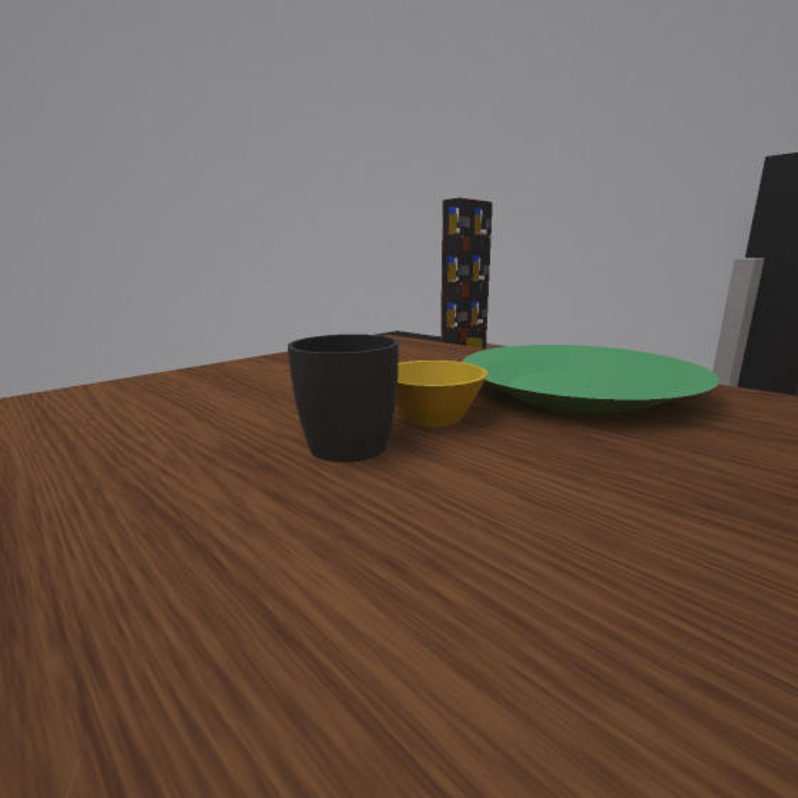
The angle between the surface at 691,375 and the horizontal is 29°.
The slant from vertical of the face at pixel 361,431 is 10°.
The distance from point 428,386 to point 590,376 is 22 centimetres.
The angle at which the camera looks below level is 17°.
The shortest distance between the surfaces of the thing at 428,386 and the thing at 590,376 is 1 centimetre.
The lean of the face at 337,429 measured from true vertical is 10°.
